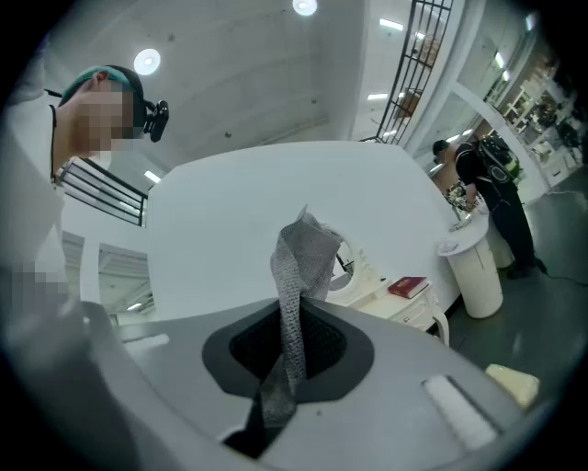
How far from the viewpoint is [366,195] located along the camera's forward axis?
1.31 meters

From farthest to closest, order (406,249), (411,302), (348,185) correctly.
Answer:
(348,185)
(406,249)
(411,302)

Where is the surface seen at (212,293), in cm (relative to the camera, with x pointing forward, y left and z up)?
(122.7, 83.0, -63.6)

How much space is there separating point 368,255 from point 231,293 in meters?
1.31

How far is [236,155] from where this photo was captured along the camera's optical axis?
172.6cm

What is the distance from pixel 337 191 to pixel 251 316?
143.9cm

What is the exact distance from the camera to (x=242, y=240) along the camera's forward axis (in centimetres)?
134.0

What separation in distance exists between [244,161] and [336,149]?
118.4 centimetres

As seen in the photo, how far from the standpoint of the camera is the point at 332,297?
42.59 inches

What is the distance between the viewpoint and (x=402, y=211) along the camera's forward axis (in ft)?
3.98

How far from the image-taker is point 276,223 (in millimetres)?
1340

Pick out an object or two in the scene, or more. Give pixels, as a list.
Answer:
- mirror [347, 268]
- cloth [300, 268]

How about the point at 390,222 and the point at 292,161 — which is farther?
the point at 292,161

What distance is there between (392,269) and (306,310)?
4.395ft

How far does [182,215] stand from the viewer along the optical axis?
1.56 metres

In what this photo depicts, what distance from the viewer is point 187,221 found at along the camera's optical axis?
4.977 ft

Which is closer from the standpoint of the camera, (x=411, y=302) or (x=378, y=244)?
(x=411, y=302)

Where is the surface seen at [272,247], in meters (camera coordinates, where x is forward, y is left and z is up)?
(1.276, 0.204, -0.154)
